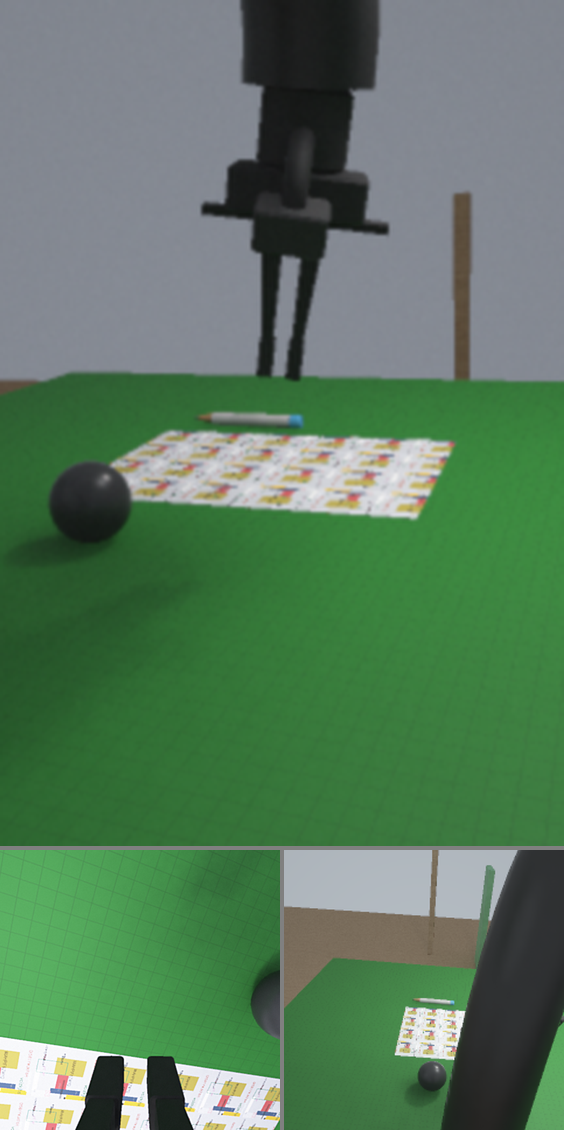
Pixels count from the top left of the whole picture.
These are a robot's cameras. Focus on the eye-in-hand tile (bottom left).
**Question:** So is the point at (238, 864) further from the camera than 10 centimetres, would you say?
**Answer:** yes

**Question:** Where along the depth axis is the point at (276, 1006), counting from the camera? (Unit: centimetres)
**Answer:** approx. 18.7 centimetres

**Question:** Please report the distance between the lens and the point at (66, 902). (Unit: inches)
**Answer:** approx. 7.1 inches

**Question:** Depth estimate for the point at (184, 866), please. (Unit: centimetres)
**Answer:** approx. 18.5 centimetres

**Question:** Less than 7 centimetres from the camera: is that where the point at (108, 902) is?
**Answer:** no

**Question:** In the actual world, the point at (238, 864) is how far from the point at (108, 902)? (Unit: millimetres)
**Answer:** approx. 97 millimetres

